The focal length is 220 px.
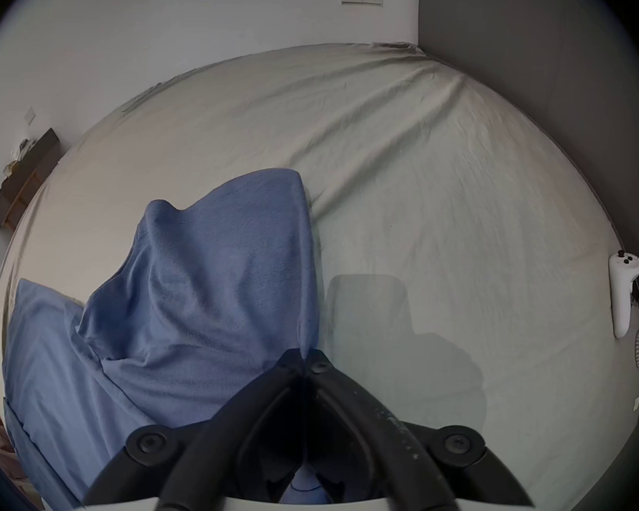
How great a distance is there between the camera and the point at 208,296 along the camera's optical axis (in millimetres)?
133

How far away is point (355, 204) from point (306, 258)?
0.059m

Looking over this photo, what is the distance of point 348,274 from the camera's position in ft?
0.443

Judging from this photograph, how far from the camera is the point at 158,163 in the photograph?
0.226 m

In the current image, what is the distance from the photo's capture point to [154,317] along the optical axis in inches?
5.13

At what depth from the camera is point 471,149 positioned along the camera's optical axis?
201mm

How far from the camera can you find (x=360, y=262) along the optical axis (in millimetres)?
139

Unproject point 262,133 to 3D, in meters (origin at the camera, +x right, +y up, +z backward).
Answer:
(-0.065, 0.143, -0.226)

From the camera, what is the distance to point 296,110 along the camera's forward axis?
0.254 meters

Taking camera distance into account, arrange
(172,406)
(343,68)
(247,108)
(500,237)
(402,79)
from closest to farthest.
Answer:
(172,406) → (500,237) → (247,108) → (402,79) → (343,68)

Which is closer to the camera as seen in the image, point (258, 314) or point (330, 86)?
point (258, 314)

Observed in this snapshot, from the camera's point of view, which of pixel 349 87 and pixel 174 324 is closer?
pixel 174 324

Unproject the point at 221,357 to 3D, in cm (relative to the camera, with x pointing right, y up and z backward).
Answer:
(-5.8, -6.2, -11.4)

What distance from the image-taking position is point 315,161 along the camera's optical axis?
0.626 ft

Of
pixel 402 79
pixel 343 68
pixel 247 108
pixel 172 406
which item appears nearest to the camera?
pixel 172 406

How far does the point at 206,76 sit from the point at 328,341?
85.3 centimetres

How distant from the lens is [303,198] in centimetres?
16.1

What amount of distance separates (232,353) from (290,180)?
0.134 m

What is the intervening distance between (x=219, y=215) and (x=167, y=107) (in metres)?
0.508

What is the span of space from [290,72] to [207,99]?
0.617ft

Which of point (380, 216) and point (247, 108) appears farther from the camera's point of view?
point (247, 108)

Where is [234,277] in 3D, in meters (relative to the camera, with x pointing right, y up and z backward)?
(-0.055, -0.015, -0.136)

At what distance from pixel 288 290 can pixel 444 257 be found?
10.7 cm
